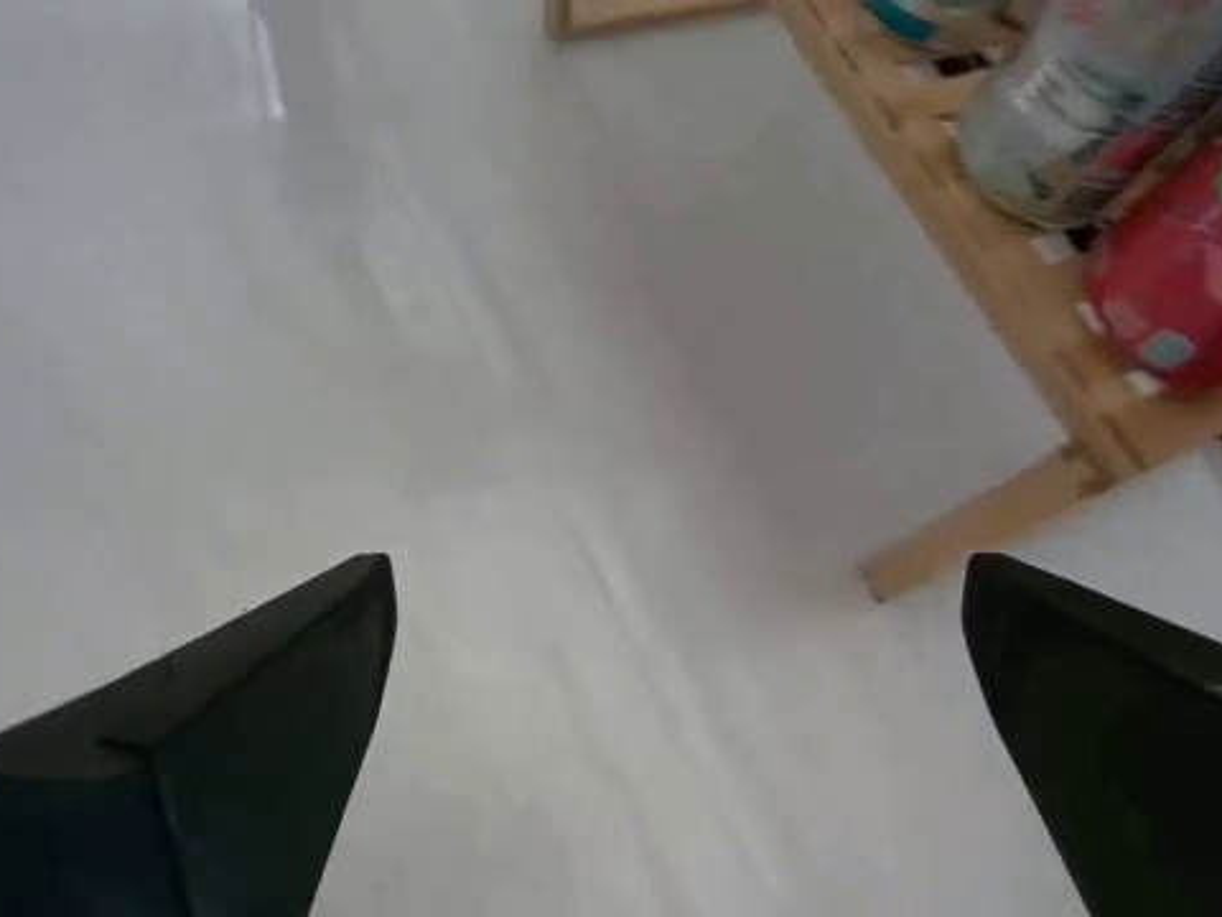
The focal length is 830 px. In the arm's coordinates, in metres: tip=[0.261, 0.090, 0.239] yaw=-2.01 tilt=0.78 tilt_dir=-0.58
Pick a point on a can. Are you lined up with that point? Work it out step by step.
Can: pixel (1126, 67)
Going straight down, the gripper lands at: (552, 749)
Error right in the image ≈ 0.132 m
Error up in the image ≈ 0.157 m
Image right, in the arm's axes = (cos(yaw), sin(yaw)) = (cos(-2.01), sin(-2.01)) = (-0.425, -0.905)
Image up, in the arm's axes = (-sin(yaw), cos(yaw)) = (0.905, -0.425)
Move = error right × image right + error up × image up = 0.132 × (-0.425, -0.905) + 0.157 × (0.905, -0.425) = (0.086, -0.186) m
Goal = tip + move = (0.261, 0.090) + (0.086, -0.186) = (0.347, -0.096) m
Length of the move = √(0.086² + (-0.186)²) = 0.205 m
Lined up (within 0.02 m)? 0.205 ≥ 0.02, so no
